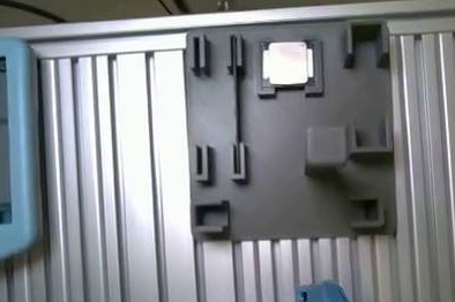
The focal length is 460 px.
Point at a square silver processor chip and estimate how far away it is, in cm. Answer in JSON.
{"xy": [288, 59], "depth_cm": 44.7}
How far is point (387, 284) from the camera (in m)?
0.463
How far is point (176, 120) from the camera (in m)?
0.467
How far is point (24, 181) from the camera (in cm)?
42.9
